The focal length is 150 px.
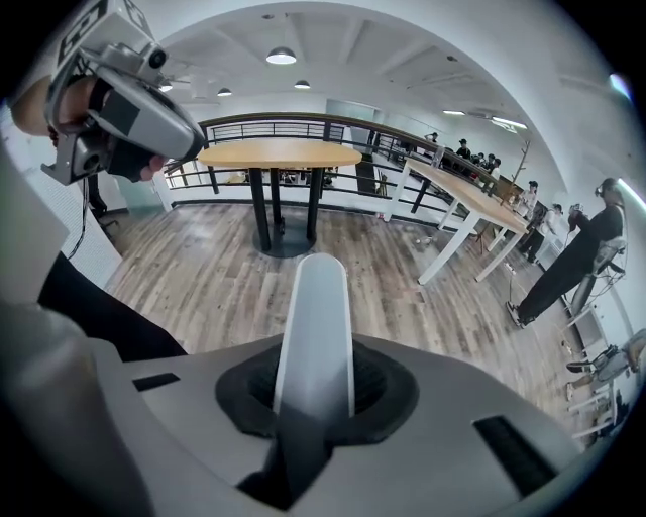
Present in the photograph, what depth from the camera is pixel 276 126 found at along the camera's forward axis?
5.039 meters

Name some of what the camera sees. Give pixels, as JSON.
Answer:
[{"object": "pale handle", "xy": [315, 302]}]

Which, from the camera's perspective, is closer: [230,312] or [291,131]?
[230,312]

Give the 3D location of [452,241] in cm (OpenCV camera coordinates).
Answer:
(86.8, -9.2, 82.1)

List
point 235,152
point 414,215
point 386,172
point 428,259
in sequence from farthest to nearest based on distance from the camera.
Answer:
point 386,172 > point 414,215 > point 428,259 > point 235,152

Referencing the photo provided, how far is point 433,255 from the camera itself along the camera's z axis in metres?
1.426

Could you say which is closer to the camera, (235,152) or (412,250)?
(235,152)

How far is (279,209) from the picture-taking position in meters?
1.366

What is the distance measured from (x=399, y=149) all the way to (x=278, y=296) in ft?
19.836

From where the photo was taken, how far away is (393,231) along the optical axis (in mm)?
1627

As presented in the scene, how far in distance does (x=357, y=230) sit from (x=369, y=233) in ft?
0.427

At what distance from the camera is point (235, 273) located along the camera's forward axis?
3.363ft

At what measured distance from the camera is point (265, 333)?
2.557ft

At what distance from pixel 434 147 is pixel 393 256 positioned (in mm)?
1355

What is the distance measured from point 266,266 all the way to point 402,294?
1.044 metres

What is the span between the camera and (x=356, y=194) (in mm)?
1908

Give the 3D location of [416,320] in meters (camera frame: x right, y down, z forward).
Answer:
(0.662, 0.451, 0.914)

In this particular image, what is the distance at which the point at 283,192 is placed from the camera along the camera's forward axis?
180.4 cm
